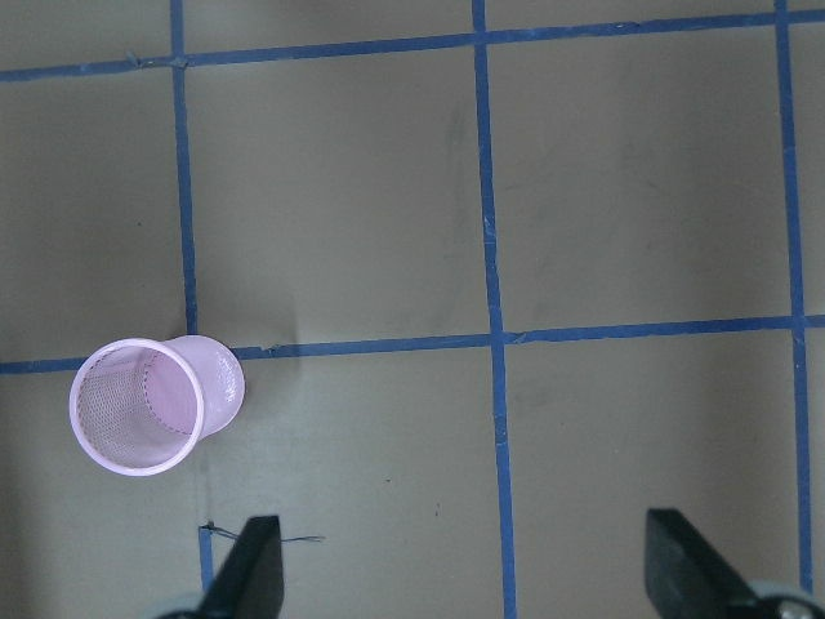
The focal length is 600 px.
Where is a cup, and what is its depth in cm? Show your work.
Position in the image: (142, 408)
Endpoints: (70, 411), (242, 400)
Apparent span = √((242 - 70)² + (411 - 400)²) = 172 px
Physical span ≈ 12.2 cm
Depth = focal length × physical span / apparent span = 600 × 12.2 / 172 = 42.6 cm
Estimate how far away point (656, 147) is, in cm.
47.4
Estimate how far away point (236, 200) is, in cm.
48.6
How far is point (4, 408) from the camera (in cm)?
49.8
